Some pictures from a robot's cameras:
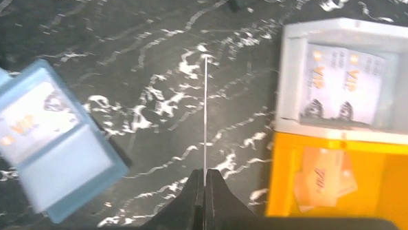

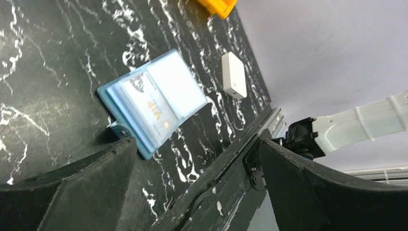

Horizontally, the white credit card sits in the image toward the left.
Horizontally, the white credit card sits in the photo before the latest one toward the right.
